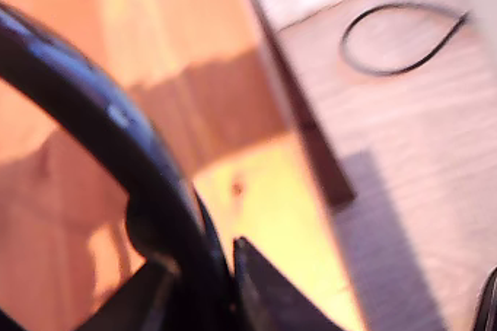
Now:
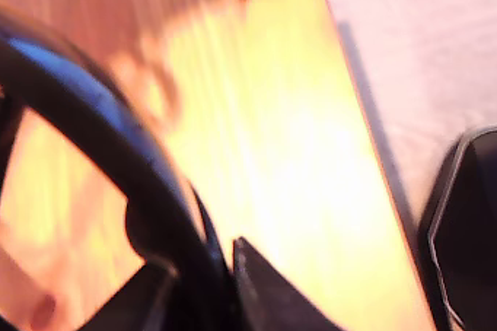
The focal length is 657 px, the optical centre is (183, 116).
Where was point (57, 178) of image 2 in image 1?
out of view
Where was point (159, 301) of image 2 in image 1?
on the gripper
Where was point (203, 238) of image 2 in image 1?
on the gripper
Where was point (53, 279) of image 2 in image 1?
out of view
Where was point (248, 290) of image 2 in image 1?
on the gripper
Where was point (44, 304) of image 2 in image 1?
out of view
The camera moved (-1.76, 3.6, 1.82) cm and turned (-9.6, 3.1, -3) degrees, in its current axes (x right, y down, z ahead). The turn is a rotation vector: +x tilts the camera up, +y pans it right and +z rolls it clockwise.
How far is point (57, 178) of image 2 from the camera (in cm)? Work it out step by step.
Match in image 1: out of view, so can't triangulate
Depth by eye ≈ 28.8 cm
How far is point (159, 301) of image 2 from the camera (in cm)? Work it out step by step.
Match in image 1: it moves with the camera, so can't triangulate
Depth by eye ≈ 10.4 cm
